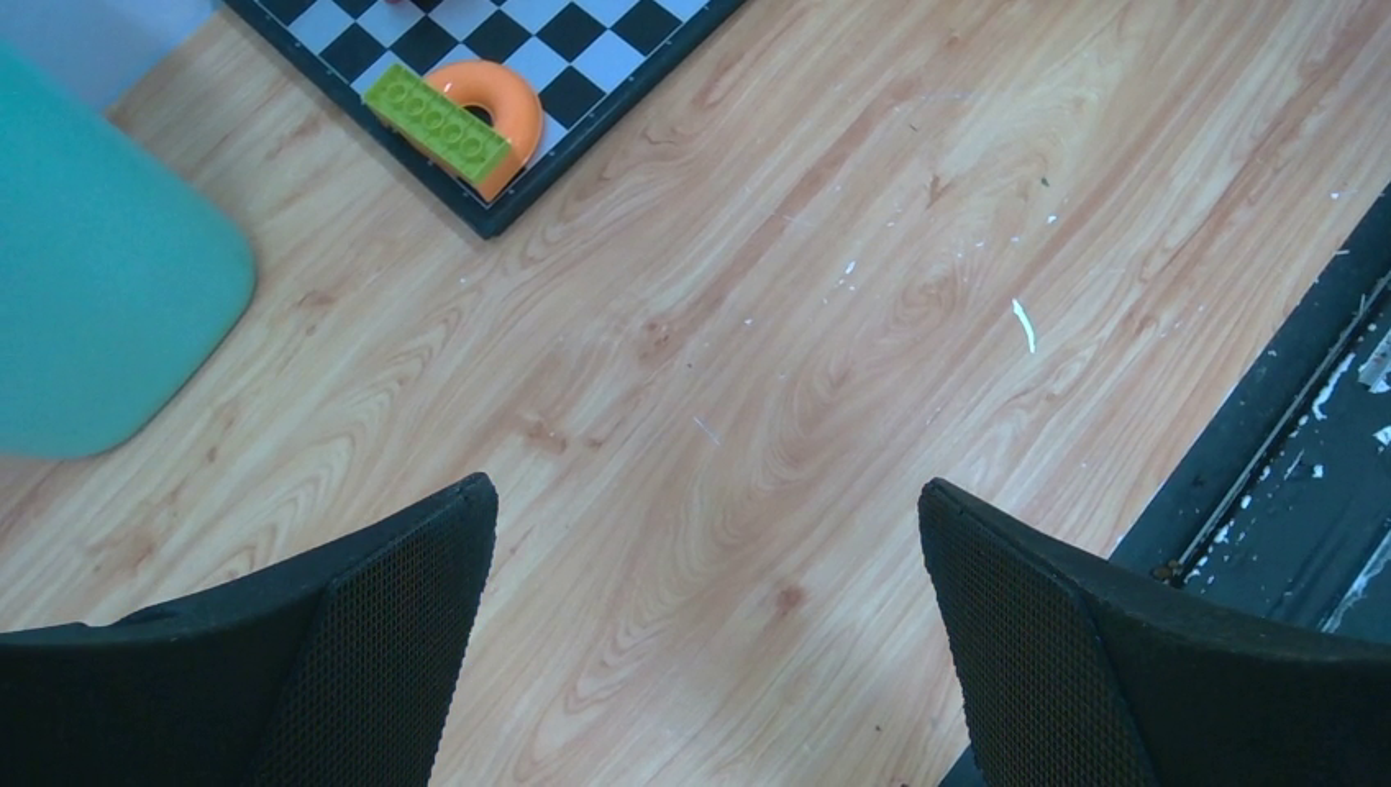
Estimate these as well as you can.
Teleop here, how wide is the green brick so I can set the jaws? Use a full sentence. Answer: The estimated width of the green brick is 1.3 inches.
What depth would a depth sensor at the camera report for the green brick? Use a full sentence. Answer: From the look of it, the green brick is 16.6 inches from the camera.
